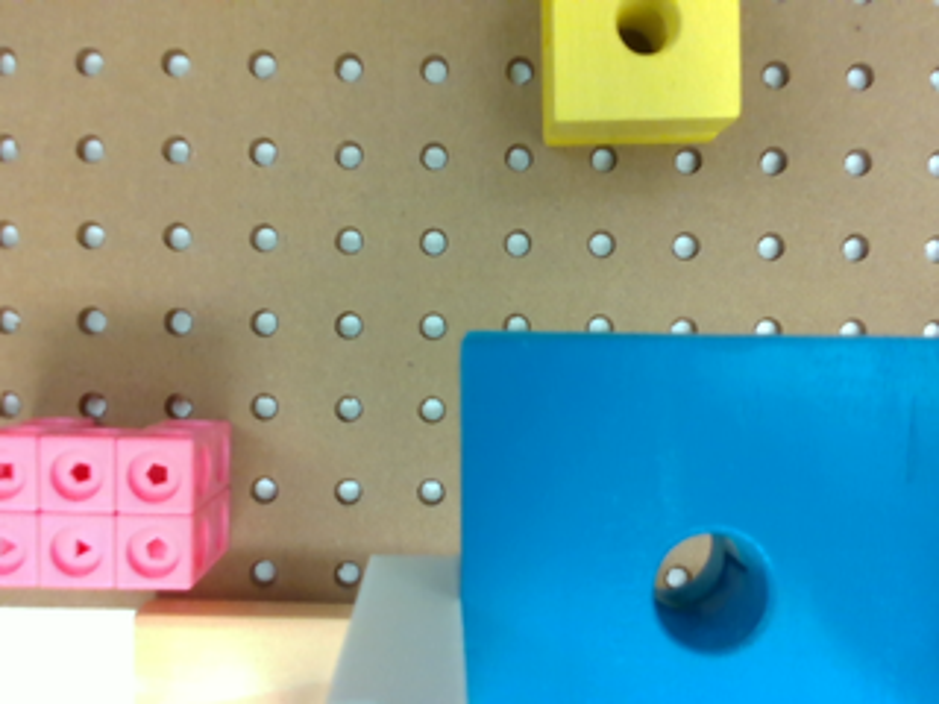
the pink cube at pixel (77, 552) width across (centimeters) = 1.8
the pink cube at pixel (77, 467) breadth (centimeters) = 1.8
